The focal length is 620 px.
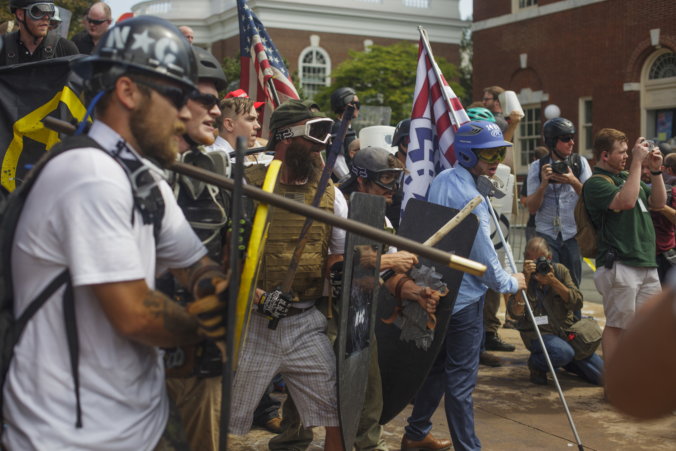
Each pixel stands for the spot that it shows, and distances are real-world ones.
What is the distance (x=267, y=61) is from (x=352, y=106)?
2.81 m

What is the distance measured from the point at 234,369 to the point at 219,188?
689 millimetres

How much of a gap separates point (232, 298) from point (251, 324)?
5.49ft

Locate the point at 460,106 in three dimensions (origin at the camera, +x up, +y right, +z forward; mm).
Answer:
(941, 970, 4910)

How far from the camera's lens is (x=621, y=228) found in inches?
194

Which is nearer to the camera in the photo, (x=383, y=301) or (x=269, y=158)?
(x=383, y=301)

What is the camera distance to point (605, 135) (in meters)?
5.07

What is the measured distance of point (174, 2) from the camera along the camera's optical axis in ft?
121

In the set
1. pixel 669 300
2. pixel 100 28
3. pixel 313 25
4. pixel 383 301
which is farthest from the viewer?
pixel 313 25

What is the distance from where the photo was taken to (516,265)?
37.8 feet

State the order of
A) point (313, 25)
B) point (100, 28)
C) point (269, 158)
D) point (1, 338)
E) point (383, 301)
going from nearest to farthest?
point (1, 338), point (383, 301), point (269, 158), point (100, 28), point (313, 25)

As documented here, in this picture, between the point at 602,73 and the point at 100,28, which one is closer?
the point at 100,28

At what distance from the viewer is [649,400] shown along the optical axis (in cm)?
124

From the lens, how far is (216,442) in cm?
234

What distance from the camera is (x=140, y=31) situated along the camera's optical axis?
1.69 meters

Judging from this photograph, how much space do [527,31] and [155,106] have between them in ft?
77.0

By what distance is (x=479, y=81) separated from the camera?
25016 millimetres

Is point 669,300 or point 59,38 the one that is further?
point 59,38

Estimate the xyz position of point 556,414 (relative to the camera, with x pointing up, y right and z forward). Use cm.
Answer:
(-142, 165, 466)

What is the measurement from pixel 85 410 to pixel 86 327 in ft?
0.69

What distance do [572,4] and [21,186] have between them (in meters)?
22.7

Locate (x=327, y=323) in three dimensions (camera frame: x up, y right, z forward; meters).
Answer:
(-0.55, -0.06, 3.44)

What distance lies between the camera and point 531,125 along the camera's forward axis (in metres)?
22.7
